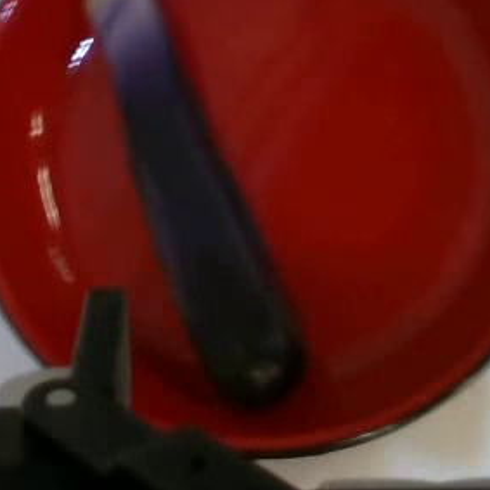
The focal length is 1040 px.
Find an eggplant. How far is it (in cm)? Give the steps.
Location: (191, 186)
Edges: (136, 185), (217, 150)
Size in pixels = √((217 − 136)² + (185 − 150)²) = 88 px
Actual size ≈ 3.5 cm
Distance from the camera = focal length × actual size ÷ size in pixels = 1040 × 3.5 ÷ 88 = 41.4 cm
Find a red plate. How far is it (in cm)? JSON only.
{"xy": [423, 97], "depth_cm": 42.0}
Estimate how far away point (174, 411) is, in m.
0.40
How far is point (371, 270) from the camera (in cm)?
40.8
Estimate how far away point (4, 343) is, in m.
0.45
